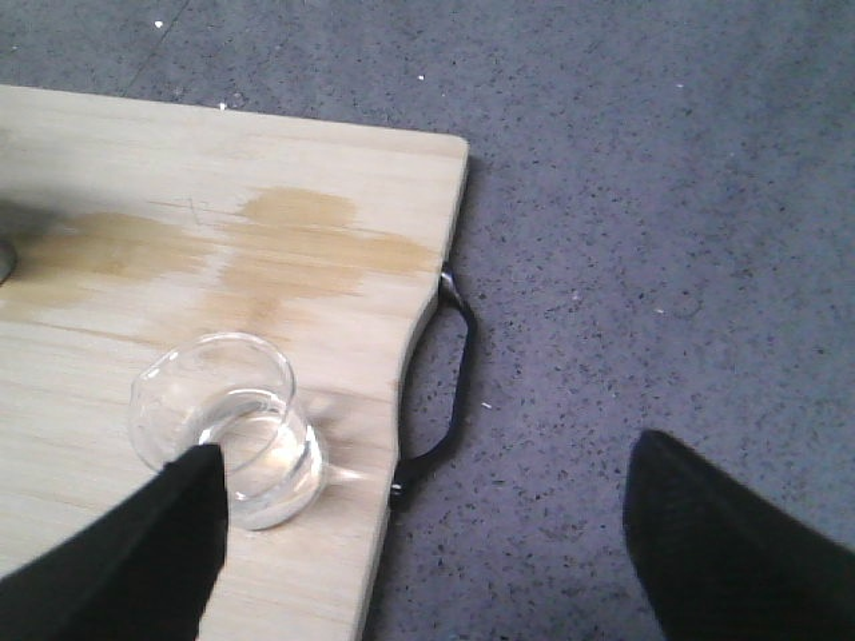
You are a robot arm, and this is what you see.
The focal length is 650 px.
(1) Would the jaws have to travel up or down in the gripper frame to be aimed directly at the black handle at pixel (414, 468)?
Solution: down
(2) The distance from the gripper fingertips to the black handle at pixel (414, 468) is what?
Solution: 5.3 inches
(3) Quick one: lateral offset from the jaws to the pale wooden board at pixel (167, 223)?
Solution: 4.9 inches to the left
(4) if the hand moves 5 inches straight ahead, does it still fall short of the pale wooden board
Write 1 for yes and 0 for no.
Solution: 1
